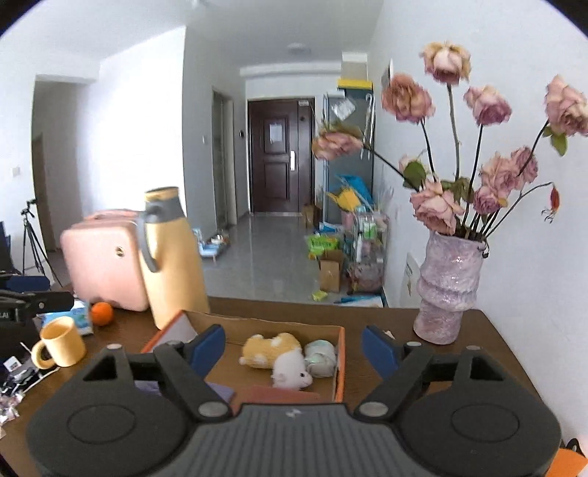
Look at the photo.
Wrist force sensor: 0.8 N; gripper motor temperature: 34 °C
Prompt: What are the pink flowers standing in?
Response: The pink flowers are in a marbled pinkish-grey vase.

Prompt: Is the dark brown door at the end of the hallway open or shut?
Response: The dark brown door is shut.

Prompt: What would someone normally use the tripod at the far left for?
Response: It is normally used to hold a camera or similar device steady.

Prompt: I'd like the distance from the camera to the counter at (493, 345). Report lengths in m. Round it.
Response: 0.5

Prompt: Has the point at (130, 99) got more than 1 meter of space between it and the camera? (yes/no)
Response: Yes.

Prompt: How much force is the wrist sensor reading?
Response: The wrist force sensor reads 0.8 N.

